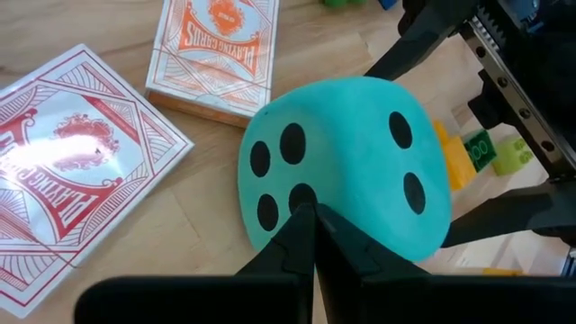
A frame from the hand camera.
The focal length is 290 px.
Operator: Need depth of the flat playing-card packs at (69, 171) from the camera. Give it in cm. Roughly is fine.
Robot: 11 cm.
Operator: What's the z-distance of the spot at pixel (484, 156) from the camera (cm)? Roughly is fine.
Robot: 28 cm.
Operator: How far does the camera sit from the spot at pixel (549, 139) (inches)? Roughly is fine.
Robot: 6 in.
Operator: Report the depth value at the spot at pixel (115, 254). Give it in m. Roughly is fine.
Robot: 0.13 m.
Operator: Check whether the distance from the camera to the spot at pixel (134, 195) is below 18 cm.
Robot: Yes.
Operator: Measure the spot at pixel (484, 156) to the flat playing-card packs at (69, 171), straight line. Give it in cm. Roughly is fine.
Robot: 32 cm.
